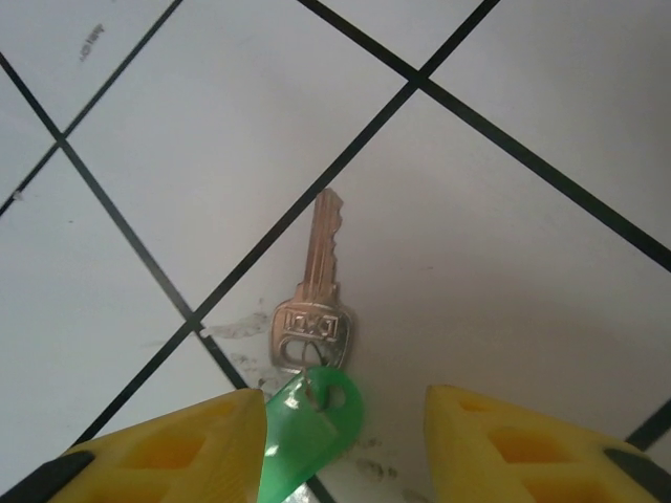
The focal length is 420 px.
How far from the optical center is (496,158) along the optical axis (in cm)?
10.9

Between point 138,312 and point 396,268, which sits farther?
point 138,312

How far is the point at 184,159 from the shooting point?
0.142 meters

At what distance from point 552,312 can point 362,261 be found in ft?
0.161

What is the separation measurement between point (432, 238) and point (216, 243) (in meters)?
0.067

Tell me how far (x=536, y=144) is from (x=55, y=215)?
0.550 feet

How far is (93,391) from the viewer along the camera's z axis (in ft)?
0.448

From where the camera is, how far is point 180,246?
136mm

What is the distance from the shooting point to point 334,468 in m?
0.107

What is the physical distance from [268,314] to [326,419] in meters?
0.034

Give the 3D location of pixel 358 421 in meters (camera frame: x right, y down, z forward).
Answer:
(0.006, 0.043, 0.107)

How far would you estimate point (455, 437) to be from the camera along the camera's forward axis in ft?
0.233

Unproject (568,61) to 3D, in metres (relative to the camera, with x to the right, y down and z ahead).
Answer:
(0.061, -0.051, 0.108)

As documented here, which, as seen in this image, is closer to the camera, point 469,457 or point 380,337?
point 469,457

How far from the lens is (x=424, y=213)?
4.42 inches

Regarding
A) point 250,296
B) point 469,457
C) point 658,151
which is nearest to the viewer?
point 469,457

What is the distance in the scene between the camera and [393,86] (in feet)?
0.401
